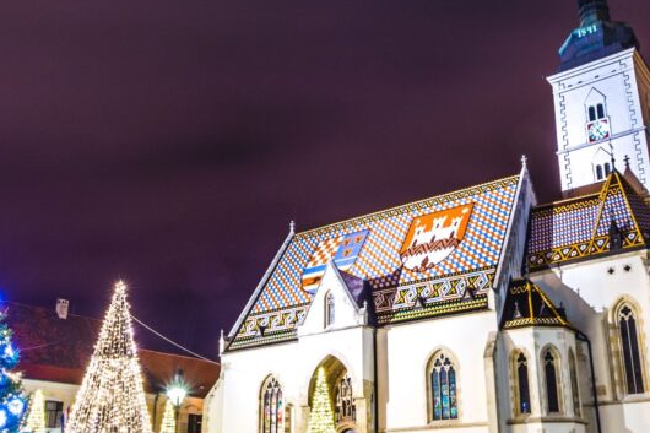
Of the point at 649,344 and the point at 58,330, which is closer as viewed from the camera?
the point at 649,344

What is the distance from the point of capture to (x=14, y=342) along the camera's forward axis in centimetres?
4056

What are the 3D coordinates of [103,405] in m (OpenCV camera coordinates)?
(-6.76, 5.79, 21.09)

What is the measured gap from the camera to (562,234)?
33452 millimetres

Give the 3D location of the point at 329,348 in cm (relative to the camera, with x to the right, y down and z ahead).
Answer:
(23, 648, 3355)

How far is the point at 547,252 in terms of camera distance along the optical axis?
3314 centimetres

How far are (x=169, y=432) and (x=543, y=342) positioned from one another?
619 inches

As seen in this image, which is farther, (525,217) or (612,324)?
(525,217)

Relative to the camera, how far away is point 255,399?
3621 centimetres

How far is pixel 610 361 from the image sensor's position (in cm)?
2899

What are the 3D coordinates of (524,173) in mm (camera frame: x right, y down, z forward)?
(10210, -2163, 35461)

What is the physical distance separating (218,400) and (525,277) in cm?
1757

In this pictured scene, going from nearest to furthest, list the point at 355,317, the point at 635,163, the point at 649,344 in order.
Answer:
the point at 649,344, the point at 355,317, the point at 635,163

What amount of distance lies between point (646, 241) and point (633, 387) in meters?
6.32

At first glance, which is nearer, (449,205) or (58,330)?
(449,205)

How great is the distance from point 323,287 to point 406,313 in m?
4.66

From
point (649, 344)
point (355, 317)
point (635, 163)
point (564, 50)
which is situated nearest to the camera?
point (649, 344)

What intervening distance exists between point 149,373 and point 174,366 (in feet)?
13.6

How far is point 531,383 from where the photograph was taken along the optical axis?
28348 millimetres

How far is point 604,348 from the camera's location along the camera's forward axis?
2931 centimetres

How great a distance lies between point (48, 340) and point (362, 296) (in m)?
21.2

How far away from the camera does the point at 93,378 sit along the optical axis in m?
21.4

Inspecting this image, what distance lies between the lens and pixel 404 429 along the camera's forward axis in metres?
30.8
